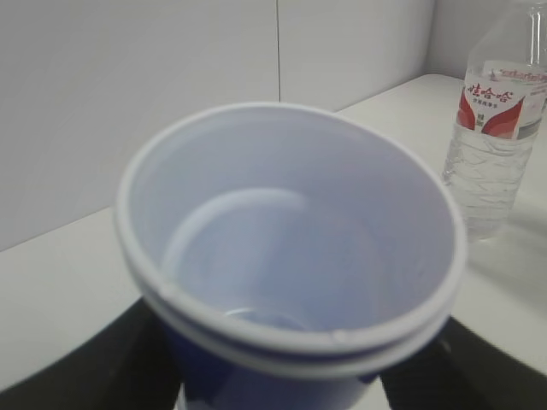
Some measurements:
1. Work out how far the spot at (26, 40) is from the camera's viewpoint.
34.6 centimetres
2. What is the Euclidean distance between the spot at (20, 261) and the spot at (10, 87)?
15.6 centimetres
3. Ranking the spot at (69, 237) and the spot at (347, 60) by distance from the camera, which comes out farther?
The spot at (347, 60)
